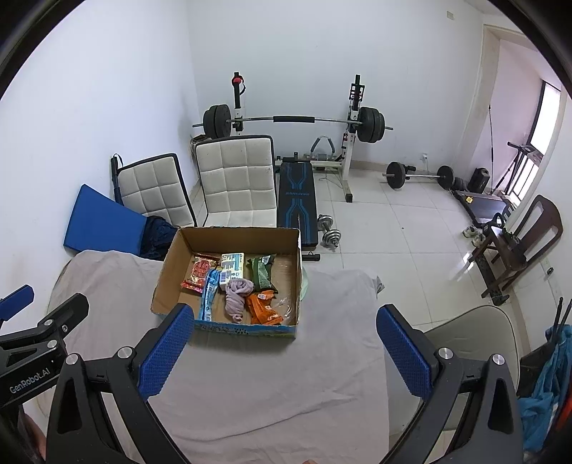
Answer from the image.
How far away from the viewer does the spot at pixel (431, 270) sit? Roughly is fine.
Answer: 1.38 m
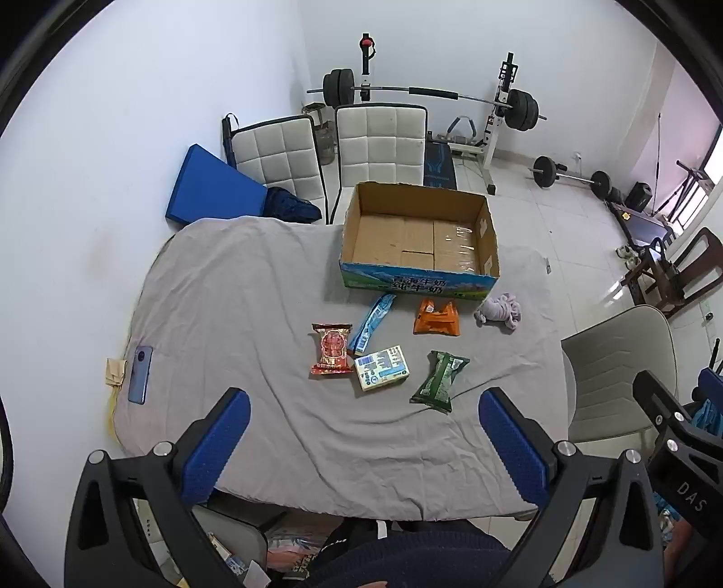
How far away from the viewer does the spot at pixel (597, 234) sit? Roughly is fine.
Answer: 1.55 m
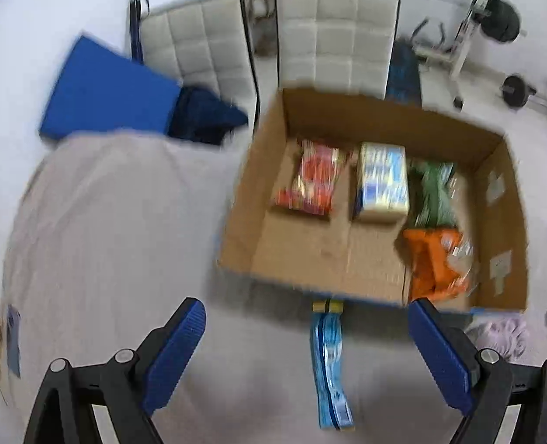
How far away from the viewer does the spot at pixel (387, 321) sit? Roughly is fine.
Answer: 0.29 m
